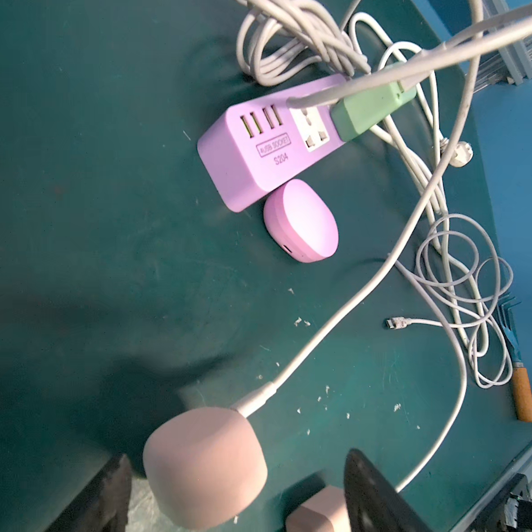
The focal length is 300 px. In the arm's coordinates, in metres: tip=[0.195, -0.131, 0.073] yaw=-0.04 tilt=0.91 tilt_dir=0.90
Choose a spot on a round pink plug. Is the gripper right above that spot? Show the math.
Round pink plug: pixel (206, 467)
Spot straight below the gripper: (198, 441)
Offset right in the image: about 0.001 m
Offset up in the image: about -0.008 m
Image right, in the arm's axes = (cos(yaw), sin(yaw)) = (cos(-0.04), sin(-0.04)) = (0.999, -0.040)
Image up, in the arm's axes = (-sin(yaw), cos(yaw)) = (0.040, 0.999)
Move = offset right * image right + offset up * image up = 0.001 * (0.999, -0.040) + (-0.008) * (0.040, 0.999) = (0.001, -0.008) m
Target = tip + move = (0.195, -0.131) + (0.001, -0.008) = (0.196, -0.139) m
Distance to move = sqrt(0.001^2 + (-0.008)^2) = 0.008 m
Lined up (within 0.02 m)? 0.008 < 0.02, so yes
